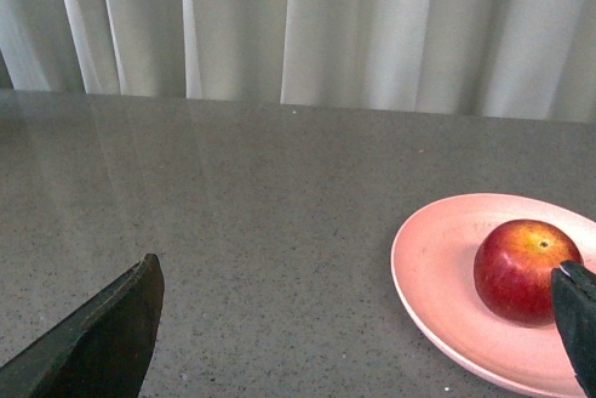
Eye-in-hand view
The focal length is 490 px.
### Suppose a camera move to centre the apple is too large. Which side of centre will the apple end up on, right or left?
left

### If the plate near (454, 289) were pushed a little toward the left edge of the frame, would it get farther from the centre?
no

